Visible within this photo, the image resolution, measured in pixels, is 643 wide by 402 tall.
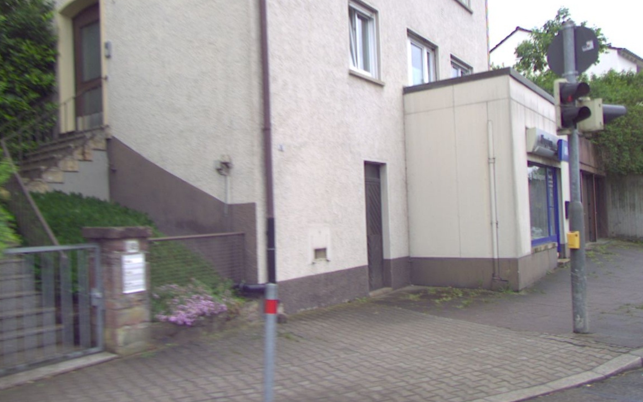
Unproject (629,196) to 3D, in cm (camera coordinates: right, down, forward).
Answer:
(1140, -14, 2196)

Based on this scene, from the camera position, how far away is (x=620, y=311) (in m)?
8.23

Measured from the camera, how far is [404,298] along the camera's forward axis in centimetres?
940

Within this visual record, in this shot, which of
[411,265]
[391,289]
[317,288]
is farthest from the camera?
[411,265]

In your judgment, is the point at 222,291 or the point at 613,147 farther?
the point at 613,147

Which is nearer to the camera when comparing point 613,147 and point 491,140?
point 491,140

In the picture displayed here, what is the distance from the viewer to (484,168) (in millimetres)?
10641

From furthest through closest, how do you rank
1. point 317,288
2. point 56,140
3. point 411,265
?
point 411,265
point 56,140
point 317,288

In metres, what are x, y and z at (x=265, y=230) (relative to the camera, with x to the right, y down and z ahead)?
(-0.77, 0.38, 7.40)

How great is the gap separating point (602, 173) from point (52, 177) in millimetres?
20231

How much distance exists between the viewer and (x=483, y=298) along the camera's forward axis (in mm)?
9426

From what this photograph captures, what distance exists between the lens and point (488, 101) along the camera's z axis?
34.8 ft

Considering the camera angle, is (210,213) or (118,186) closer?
(210,213)

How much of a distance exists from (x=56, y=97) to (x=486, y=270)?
28.4 feet

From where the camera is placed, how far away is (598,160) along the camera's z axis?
19519mm

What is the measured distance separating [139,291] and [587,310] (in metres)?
6.30

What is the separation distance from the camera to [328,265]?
869cm

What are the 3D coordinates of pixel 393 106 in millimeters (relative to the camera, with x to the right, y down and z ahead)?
(1387, -1766, 11009)

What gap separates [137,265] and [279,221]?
2.55 meters

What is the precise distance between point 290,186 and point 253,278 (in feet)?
4.68

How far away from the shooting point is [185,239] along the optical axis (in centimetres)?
791

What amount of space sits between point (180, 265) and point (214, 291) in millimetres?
648

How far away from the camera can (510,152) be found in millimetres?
10412
